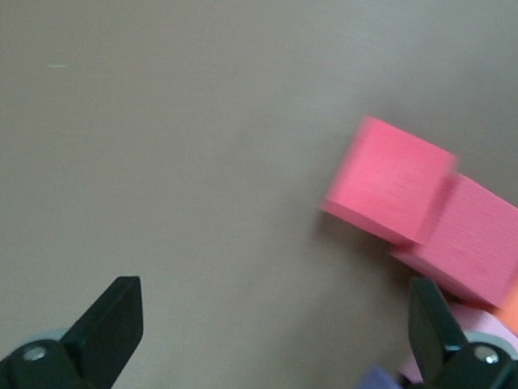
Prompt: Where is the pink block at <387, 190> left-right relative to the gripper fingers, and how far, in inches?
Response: 2.4 in right

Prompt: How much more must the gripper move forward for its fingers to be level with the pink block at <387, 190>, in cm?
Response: roughly 11.9 cm

